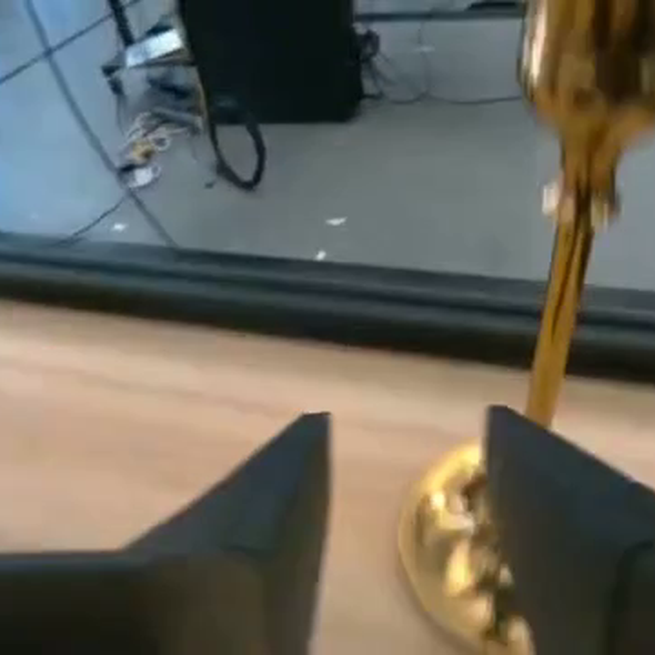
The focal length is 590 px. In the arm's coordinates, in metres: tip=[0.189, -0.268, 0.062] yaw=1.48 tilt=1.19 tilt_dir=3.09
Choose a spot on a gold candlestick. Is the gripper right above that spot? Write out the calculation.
Gold candlestick: pixel (614, 53)
Spot straight below the gripper: (423, 603)
Error right in the image ~ 0.032 m
Error up in the image ~ 0.022 m
Image right, in the arm's axes = (cos(yaw), sin(yaw)) = (cos(1.48), sin(1.48)) = (0.091, 0.996)
Image up, in the arm's axes = (-sin(yaw), cos(yaw)) = (-0.996, 0.091)
Move = error right * image right + error up * image up = 0.032 * (0.091, 0.996) + 0.022 * (-0.996, 0.091) = (-0.019, 0.034) m
New position = tip + move = (0.189, -0.268) + (-0.019, 0.034) = (0.170, -0.234) m
Length of the move = sqrt((-0.019)**2 + 0.034**2) = 0.039 m
Lined up (within 0.02 m)? 0.039 >= 0.02, so no
